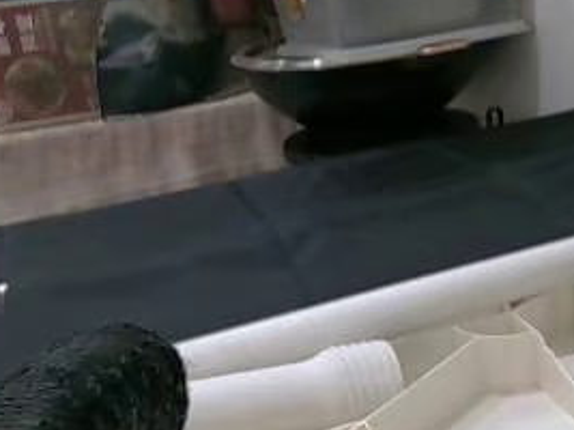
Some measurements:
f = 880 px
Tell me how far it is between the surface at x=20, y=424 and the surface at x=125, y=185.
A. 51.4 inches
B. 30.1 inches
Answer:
A.
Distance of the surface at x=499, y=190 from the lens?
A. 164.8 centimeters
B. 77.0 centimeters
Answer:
B.
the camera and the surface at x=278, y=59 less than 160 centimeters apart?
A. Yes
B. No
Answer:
A.
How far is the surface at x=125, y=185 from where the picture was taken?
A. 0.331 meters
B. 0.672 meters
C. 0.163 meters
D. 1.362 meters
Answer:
D.
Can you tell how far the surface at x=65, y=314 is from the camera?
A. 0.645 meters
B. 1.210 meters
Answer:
A.
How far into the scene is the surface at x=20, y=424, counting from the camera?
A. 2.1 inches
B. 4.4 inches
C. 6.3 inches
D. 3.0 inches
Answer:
D.
